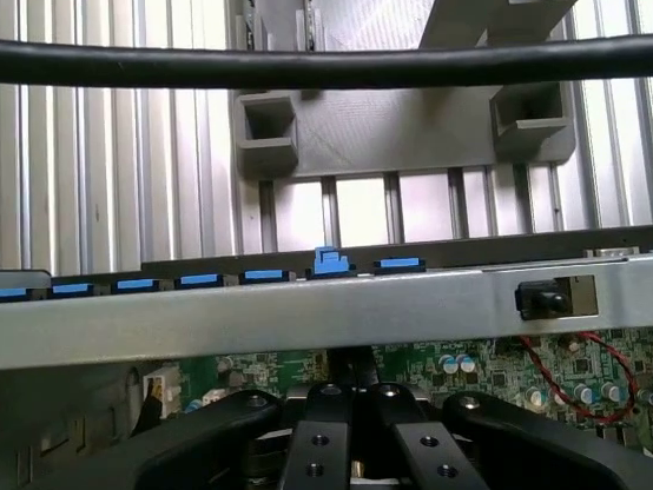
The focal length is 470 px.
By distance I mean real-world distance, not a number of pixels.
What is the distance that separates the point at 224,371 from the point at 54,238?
0.142m

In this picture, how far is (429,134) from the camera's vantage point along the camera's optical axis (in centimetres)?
28.7

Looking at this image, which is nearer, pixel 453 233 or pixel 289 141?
pixel 289 141

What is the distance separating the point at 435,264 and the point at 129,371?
0.594ft

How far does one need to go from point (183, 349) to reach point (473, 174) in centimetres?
22.6

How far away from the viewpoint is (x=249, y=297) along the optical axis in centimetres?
11.7

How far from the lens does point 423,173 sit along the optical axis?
29.0 centimetres

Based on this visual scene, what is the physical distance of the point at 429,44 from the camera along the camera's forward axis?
26.5 cm

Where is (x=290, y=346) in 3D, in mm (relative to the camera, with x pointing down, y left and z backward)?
(25, 9, -116)

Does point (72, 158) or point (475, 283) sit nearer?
point (475, 283)

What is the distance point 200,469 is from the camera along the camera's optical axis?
0.306 feet

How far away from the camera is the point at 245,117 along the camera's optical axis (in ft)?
0.838

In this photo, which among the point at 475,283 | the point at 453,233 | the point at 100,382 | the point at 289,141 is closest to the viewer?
the point at 475,283

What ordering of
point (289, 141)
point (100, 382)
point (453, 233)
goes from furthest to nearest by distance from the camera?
point (453, 233) > point (289, 141) > point (100, 382)

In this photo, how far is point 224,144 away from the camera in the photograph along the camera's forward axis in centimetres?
29.5

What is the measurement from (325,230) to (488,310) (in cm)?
17.9

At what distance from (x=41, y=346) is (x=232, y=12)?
25.4 centimetres

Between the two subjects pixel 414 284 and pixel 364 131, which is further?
pixel 364 131

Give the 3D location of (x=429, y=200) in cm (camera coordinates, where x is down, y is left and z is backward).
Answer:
(-2.7, -6.4, -28.8)

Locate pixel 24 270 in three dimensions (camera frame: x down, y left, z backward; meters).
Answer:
(0.015, 0.177, -0.265)

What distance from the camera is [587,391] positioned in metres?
0.254

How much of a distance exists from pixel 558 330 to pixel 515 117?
19.6 cm

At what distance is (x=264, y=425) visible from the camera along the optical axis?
10.5 centimetres
